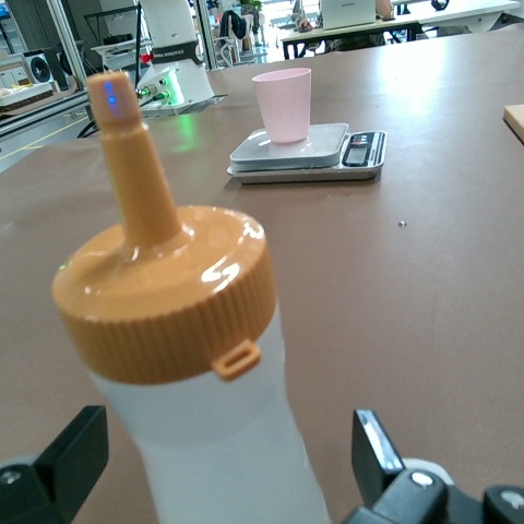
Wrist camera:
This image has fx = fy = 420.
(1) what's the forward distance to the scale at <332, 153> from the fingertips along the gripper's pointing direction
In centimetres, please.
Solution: 37.2 centimetres more.
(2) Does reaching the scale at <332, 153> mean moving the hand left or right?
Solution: I'm going with right.
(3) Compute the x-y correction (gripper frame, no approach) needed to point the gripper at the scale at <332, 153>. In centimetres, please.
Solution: It's 10.1 centimetres right and 15.3 centimetres up.
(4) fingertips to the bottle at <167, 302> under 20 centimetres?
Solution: yes
